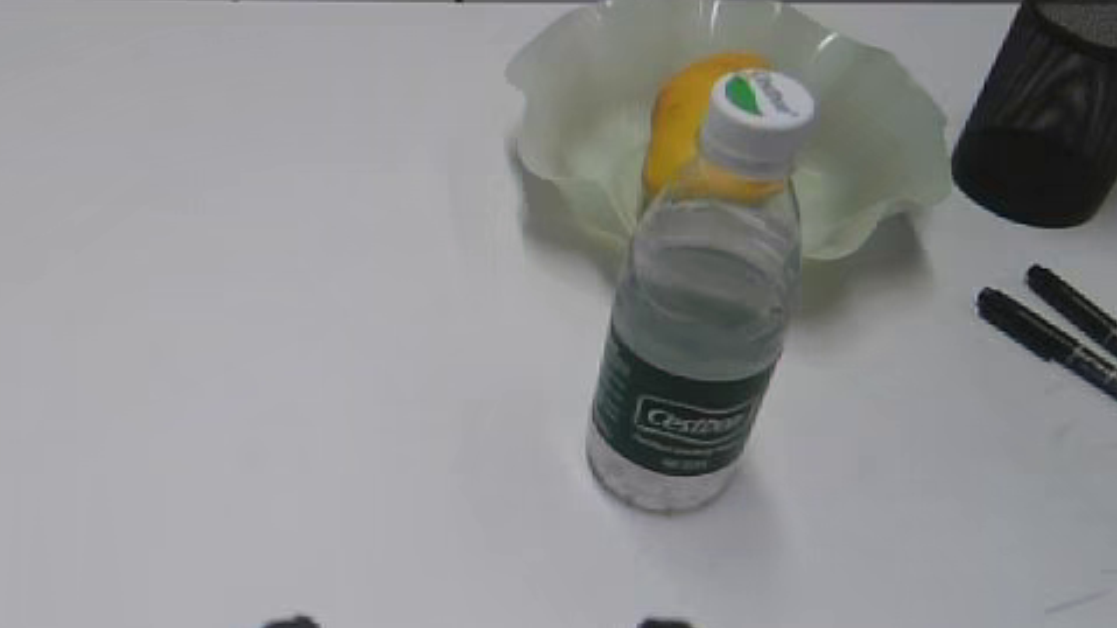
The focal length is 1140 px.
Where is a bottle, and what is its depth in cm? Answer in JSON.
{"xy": [710, 285], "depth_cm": 36.4}
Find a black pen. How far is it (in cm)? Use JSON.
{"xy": [999, 309], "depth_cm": 52.6}
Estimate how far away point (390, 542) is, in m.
0.423
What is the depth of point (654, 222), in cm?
37.2
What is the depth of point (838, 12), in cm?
72.4
